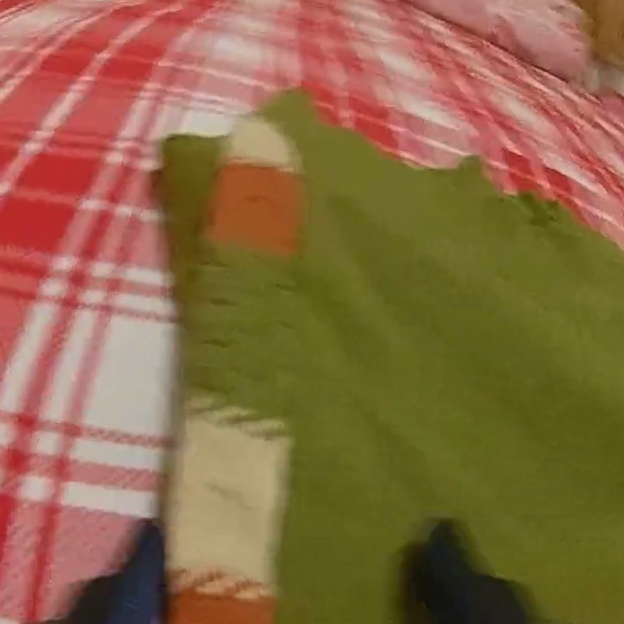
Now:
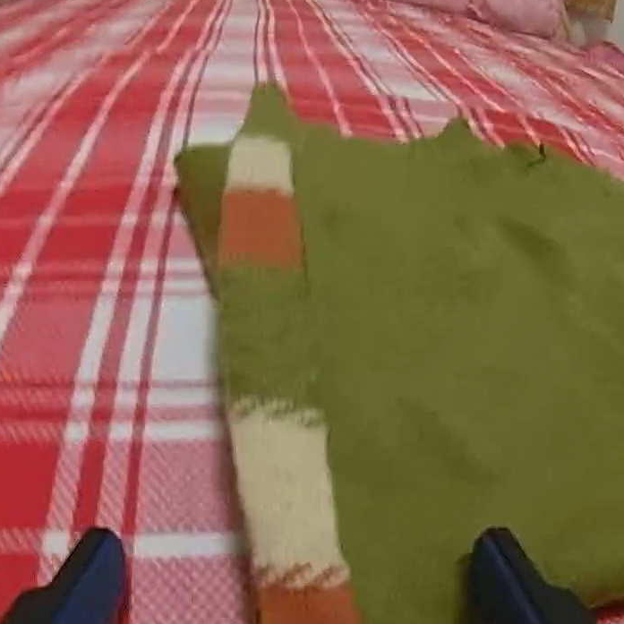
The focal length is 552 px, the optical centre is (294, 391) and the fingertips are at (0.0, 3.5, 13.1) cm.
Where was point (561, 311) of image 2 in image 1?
[547, 374]
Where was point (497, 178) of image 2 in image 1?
[501, 223]
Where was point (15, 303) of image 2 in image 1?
out of view
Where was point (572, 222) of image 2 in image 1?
[571, 285]
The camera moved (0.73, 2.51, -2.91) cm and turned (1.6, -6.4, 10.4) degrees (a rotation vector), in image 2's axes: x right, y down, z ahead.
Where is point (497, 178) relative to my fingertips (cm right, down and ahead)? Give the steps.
Match in image 1: (501, 223)
Lens distortion: too large to triangulate
Depth: about 29.2 cm
Right of the camera: about 12.0 cm
Down from the camera: about -12.5 cm
From the fingertips = (right, down, depth) - fingertips = (12.0, -12.5, 29.2) - (0.0, 3.5, 13.1) = (12.0, -16.0, 16.1) cm
Between the fingers? no
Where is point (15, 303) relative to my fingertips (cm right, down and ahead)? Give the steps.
Match in image 1: out of view, so can't triangulate
Depth: about 19.2 cm
Right of the camera: about -10.8 cm
Down from the camera: about -3.4 cm
From the fingertips = (right, down, depth) - fingertips = (-10.8, -3.4, 19.2) - (0.0, 3.5, 13.1) = (-10.8, -6.9, 6.1) cm
Between the fingers? no
